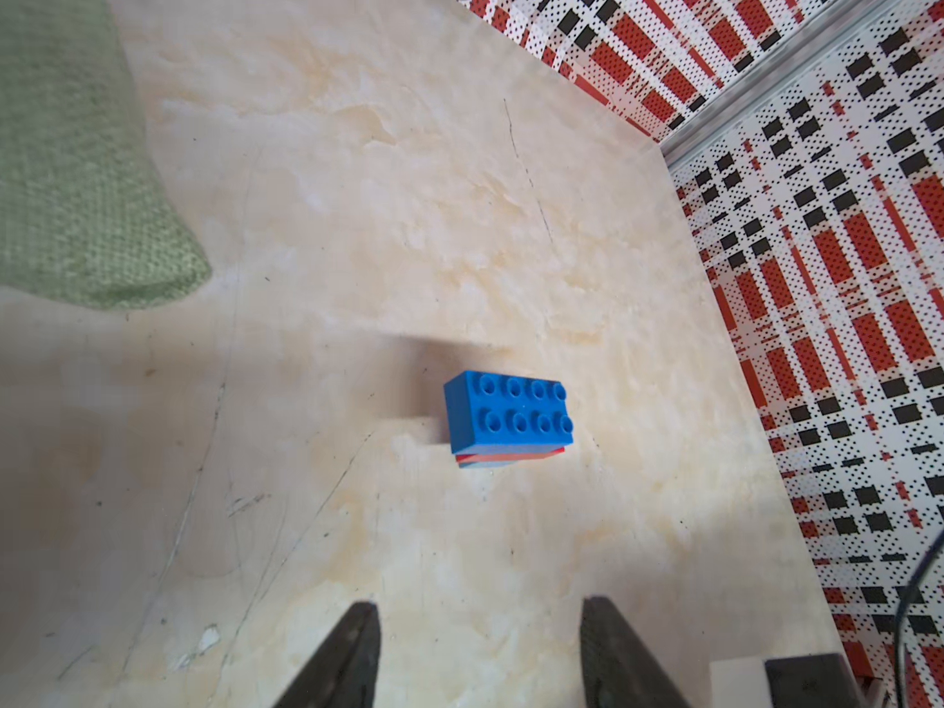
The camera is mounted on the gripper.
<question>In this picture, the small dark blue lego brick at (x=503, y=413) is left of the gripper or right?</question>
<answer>Right.</answer>
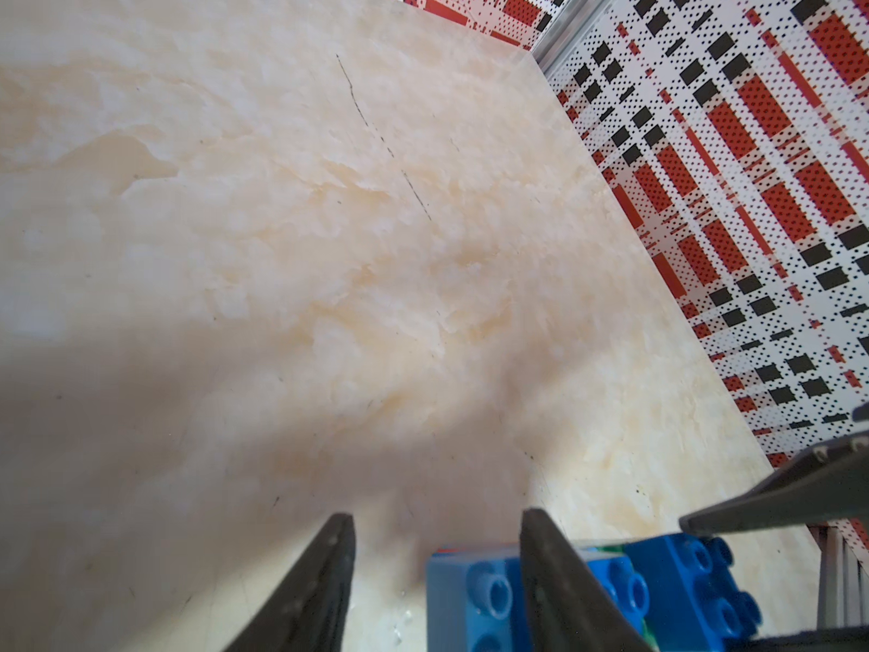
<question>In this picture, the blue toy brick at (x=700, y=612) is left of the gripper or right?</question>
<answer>Right.</answer>
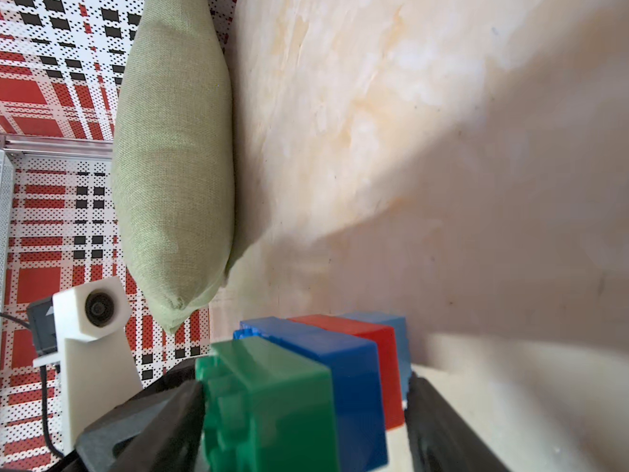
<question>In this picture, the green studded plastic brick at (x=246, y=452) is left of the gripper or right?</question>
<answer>Left.</answer>
